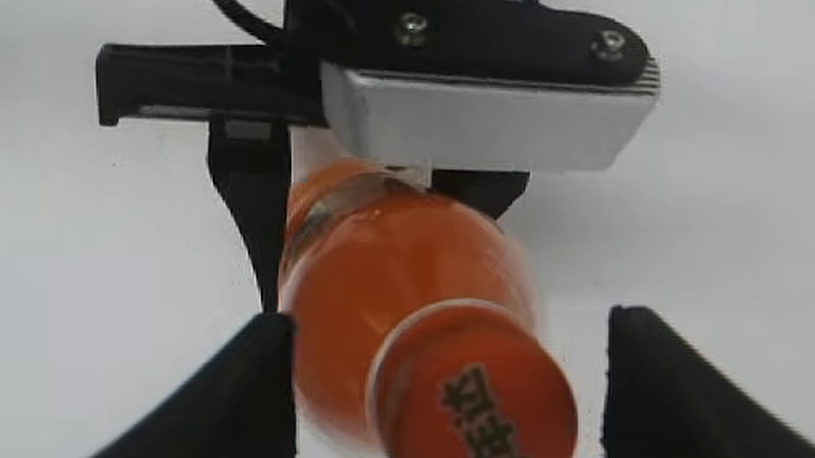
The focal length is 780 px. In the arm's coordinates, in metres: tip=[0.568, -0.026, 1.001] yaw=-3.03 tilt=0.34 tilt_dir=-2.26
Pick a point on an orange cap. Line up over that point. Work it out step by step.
Orange cap: pixel (485, 434)
Spot straight below the gripper: (457, 370)
Gap right in the picture ≈ 0.002 m
Gap up in the picture ≈ -0.006 m
Picture right, in the arm's axes = (cos(yaw), sin(yaw)) = (cos(-3.03), sin(-3.03)) = (-0.994, -0.111)
Picture up, in the arm's axes = (-sin(yaw), cos(yaw)) = (0.111, -0.994)
Move = gap right × picture right + gap up × picture up = 0.002 × (-0.994, -0.111) + (-0.006) × (0.111, -0.994) = (-0.003, 0.006) m
Goal = tip + move = (0.568, -0.026) + (-0.003, 0.006) = (0.565, -0.020) m
Length of the move = √((-0.003)² + 0.006²) = 0.007 m
Lined up already (within 0.02 m)? 0.007 < 0.02, so yes
